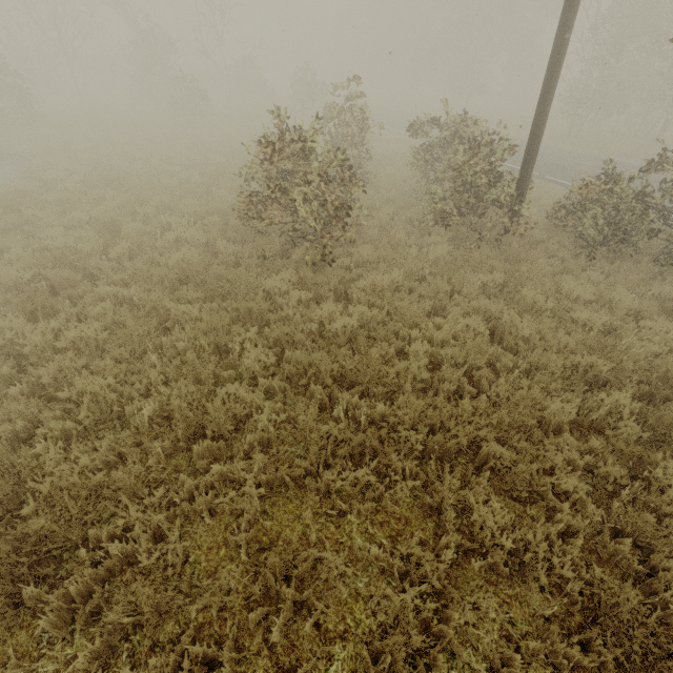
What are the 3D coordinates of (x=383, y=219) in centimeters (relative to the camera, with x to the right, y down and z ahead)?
(130, -325, 933)

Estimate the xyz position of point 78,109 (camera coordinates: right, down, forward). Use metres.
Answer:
(-17.48, -15.34, 22.78)

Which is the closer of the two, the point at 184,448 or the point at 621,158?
the point at 184,448

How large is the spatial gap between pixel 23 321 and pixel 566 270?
1052 cm

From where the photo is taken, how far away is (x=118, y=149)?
14.5 m

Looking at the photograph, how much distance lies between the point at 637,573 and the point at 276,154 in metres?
7.28

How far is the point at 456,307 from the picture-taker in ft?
20.7

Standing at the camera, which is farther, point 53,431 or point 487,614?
point 53,431

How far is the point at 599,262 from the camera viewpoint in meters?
8.05

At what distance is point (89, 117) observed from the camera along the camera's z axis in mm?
20203

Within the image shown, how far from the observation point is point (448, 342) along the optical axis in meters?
5.74

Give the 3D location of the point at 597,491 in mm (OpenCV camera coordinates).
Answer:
(3121, 1853, 4020)

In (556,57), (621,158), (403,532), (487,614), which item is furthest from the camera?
(621,158)

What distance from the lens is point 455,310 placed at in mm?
6305

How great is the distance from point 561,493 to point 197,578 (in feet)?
13.2

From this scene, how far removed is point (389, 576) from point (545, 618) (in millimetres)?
1422

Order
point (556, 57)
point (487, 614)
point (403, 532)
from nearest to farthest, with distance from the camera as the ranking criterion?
1. point (487, 614)
2. point (403, 532)
3. point (556, 57)

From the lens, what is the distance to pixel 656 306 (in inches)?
258

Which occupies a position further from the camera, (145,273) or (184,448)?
(145,273)

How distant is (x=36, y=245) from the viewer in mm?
7738

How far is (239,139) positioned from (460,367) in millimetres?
17970

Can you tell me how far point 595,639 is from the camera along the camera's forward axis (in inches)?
115
